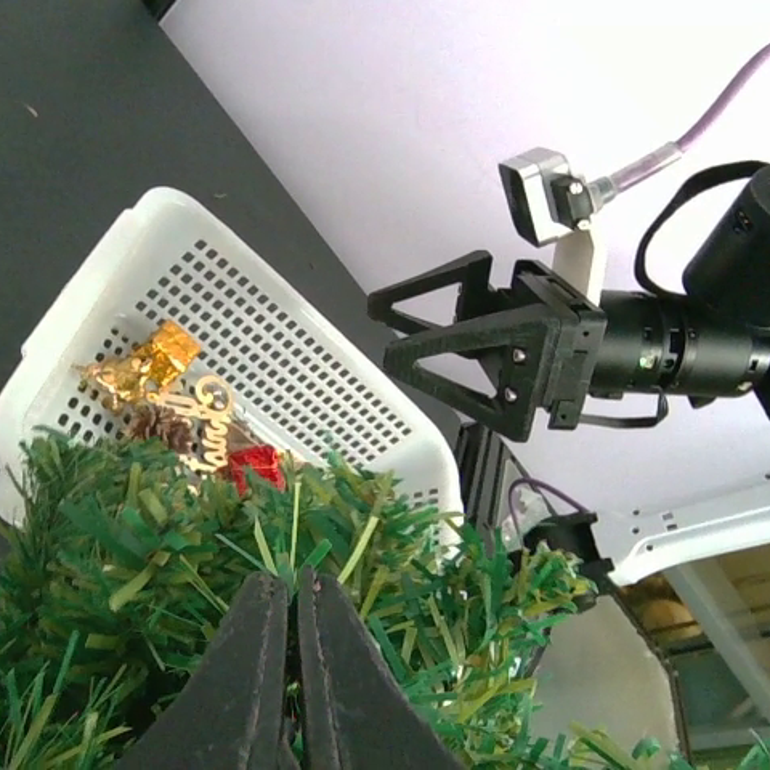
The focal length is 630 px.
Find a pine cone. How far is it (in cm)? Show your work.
Position in the image: (153, 421)
Endpoints: (133, 417), (194, 437)
Apparent size = sqrt((194 - 133)^2 + (437 - 417)^2) = 64 px
Actual size ≈ 4.5 cm
Distance = focal length * actual size / apparent size = 630 * 4.5 / 64 = 44.3 cm
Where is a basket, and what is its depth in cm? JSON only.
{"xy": [313, 397], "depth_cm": 53.5}
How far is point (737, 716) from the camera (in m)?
2.373
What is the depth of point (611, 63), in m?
0.670
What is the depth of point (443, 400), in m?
0.318
